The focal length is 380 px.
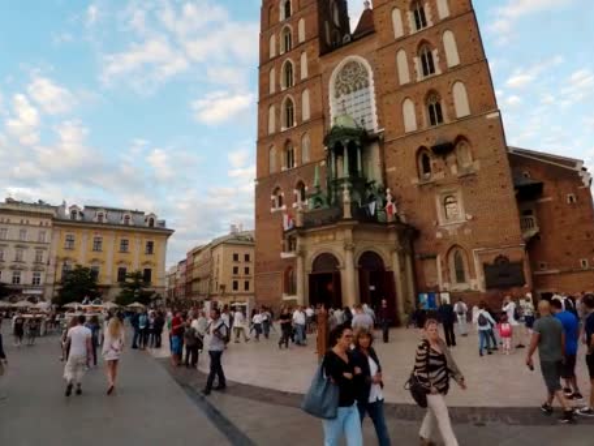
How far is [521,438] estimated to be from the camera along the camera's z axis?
448 centimetres

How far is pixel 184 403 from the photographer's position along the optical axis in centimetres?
716

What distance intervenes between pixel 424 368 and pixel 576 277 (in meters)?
21.9

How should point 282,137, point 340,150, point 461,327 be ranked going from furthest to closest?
point 282,137
point 340,150
point 461,327

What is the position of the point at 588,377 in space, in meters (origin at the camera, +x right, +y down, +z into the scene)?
(5.82, 3.08, 7.37)

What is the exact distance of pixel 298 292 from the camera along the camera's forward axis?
843 inches

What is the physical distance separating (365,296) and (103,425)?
16.0 meters

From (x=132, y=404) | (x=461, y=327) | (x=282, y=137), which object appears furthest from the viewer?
(x=282, y=137)

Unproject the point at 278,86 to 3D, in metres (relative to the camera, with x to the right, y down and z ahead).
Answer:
(-1.60, -11.89, 33.21)

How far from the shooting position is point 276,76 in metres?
33.6

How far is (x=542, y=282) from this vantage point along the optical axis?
21.8 m

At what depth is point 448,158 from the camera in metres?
23.4

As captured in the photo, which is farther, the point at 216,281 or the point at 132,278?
the point at 216,281

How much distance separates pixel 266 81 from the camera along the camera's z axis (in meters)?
34.1

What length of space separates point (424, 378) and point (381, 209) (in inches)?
782

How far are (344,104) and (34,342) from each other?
83.3 ft

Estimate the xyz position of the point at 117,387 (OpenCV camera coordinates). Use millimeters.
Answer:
(-4013, 3702, 8704)

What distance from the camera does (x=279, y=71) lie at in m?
33.4

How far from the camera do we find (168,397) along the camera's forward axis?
7.71 metres

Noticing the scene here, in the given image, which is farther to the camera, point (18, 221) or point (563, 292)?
point (18, 221)

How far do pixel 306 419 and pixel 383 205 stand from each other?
64.9 ft

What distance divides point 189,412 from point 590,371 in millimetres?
6238

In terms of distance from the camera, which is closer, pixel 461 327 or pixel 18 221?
pixel 461 327
